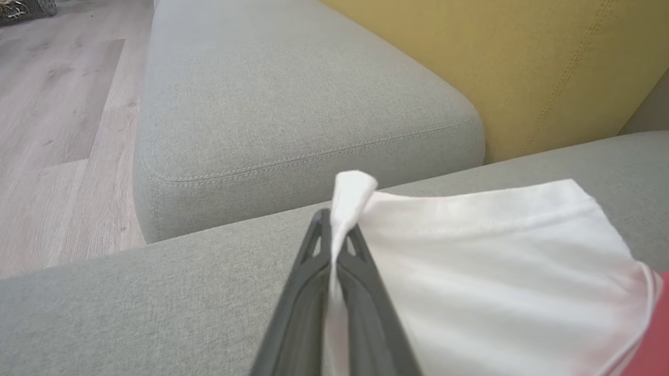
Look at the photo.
> Length of the straight line joining the point at x=322, y=58 and the point at x=658, y=70? [centimeters]
57.7
> Compared with the point at x=131, y=233, is the point at x=209, y=214 farther from the camera?
No
> Any yellow backrest in view?
Yes
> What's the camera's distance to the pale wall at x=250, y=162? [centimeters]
Not in the image
